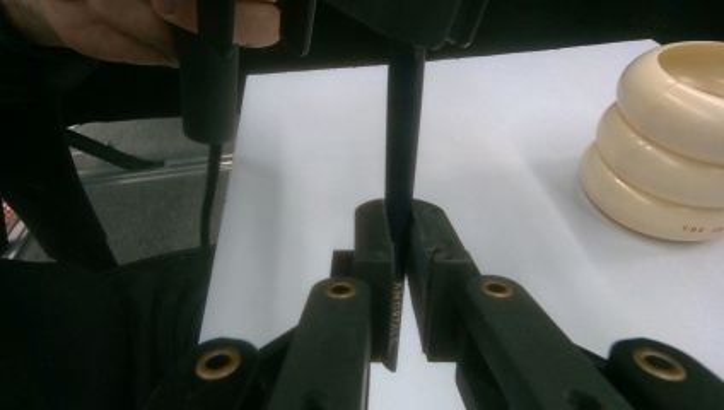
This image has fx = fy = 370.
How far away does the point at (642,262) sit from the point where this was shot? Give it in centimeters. 23.9
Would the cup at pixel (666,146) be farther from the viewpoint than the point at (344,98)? No
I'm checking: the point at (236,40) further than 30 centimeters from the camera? No
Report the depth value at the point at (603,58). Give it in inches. 16.7
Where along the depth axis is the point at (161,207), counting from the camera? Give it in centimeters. 116.9
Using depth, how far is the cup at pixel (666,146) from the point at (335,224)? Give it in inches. 8.2
